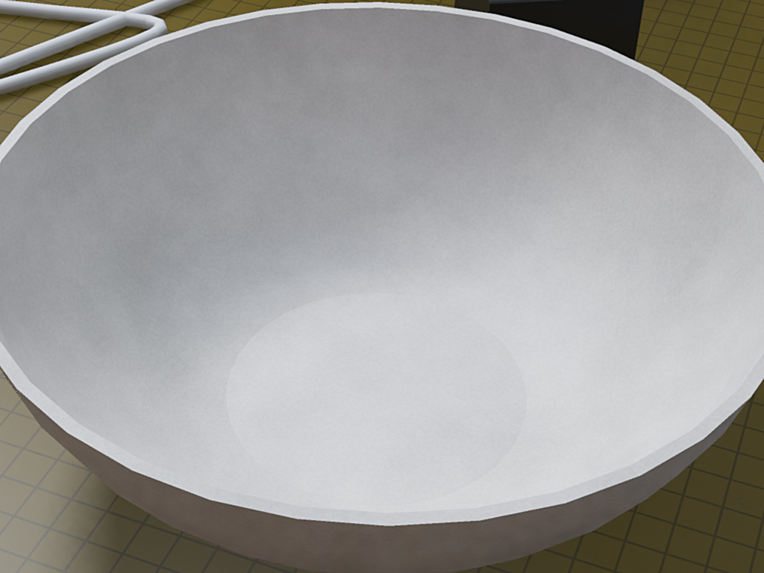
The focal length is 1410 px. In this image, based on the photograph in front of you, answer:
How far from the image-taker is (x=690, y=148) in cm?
36.9

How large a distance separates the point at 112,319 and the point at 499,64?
13.1 centimetres

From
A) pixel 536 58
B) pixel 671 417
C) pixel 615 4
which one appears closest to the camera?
pixel 671 417

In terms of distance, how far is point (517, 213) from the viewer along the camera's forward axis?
1.323 ft

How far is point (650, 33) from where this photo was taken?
52.2 cm

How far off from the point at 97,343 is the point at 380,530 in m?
0.123

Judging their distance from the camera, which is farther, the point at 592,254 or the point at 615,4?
the point at 615,4

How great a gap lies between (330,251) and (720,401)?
0.135m

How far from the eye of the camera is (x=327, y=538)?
26.4 cm

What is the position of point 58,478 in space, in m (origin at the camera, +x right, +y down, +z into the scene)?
(-0.080, 0.048, 0.350)

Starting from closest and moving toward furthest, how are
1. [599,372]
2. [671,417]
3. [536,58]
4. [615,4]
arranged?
[671,417], [599,372], [536,58], [615,4]

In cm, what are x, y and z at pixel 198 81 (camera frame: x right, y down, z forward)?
(-5.1, -5.7, 39.5)

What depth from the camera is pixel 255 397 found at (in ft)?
1.205

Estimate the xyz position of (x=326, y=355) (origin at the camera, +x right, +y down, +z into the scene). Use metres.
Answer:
(-0.015, 0.019, 0.380)

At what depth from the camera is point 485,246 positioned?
0.404m

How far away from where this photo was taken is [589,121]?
1.291 ft

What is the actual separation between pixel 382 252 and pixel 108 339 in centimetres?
8.8

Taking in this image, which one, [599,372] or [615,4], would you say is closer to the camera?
[599,372]

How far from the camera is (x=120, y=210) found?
38.0cm

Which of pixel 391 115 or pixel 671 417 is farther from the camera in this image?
pixel 391 115

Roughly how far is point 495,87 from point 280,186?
68mm

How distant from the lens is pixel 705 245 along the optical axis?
36.1 cm

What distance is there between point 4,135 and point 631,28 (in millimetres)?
206
